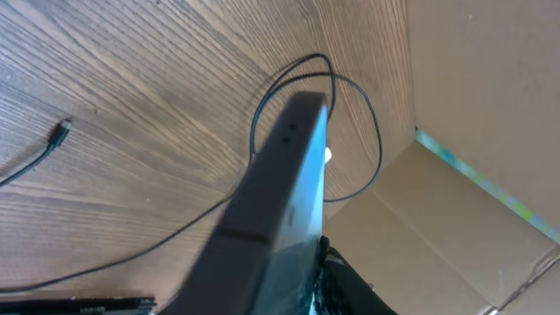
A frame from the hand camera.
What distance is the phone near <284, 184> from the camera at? 6.1 centimetres
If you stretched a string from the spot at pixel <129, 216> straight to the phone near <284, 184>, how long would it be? 44.9 centimetres
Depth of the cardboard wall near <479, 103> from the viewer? 53.7 centimetres
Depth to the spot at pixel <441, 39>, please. 49.2 centimetres
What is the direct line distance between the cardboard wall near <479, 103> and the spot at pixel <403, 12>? 22.3 centimetres
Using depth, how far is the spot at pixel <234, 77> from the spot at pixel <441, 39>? 36.6 centimetres
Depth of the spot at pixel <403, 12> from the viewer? 50.0 centimetres
